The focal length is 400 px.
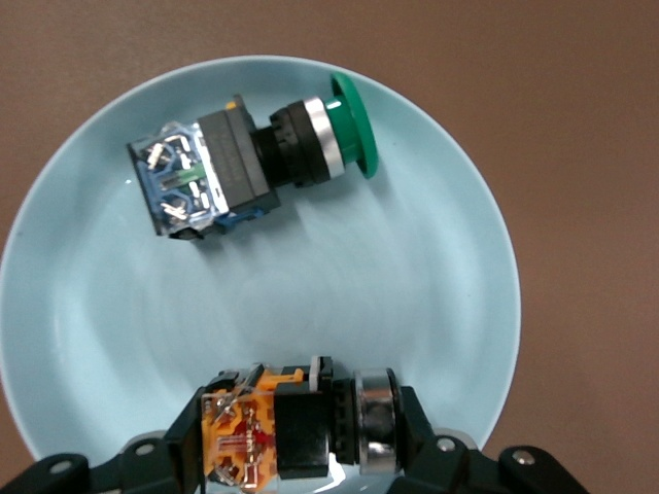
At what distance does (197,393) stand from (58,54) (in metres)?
0.14

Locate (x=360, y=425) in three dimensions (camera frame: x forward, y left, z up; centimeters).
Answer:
(12.5, -0.9, -5.5)

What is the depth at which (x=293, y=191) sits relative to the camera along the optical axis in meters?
0.16

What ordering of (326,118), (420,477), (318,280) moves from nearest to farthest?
(420,477)
(326,118)
(318,280)

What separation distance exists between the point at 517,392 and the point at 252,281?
118 mm

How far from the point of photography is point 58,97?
158 millimetres

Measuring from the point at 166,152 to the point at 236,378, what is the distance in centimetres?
8.1

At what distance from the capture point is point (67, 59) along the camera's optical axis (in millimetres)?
158

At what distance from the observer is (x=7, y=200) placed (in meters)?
0.16

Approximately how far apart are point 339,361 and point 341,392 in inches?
1.12

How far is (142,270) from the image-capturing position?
0.512 ft

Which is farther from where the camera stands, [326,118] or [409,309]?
[409,309]

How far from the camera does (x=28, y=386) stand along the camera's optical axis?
140 millimetres

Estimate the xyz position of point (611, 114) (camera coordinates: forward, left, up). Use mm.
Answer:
(170, -119, 59)

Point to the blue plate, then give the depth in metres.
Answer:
(309, 298), 0.160 metres

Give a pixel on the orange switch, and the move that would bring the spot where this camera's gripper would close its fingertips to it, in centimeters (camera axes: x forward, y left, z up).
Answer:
[293, 434], offset (-3.9, 0.2, 0.5)

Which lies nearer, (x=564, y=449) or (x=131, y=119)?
(x=131, y=119)

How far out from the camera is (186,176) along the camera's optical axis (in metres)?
0.13

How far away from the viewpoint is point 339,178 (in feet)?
0.53
